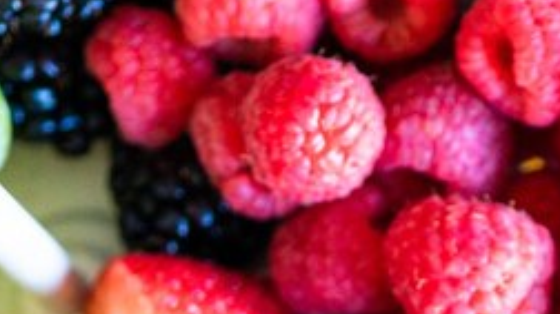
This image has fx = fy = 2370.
point (212, 81) camera range (centimeters)	33
lens-to-blackberry at (181, 208) distance (centimeters)	33
depth at point (94, 128) (centimeters)	34
point (407, 154) range from camera (centimeters)	32
est. distance the blackberry at (181, 208) to point (407, 154) (centimeters)	3
point (530, 263) depth value (centimeters)	31
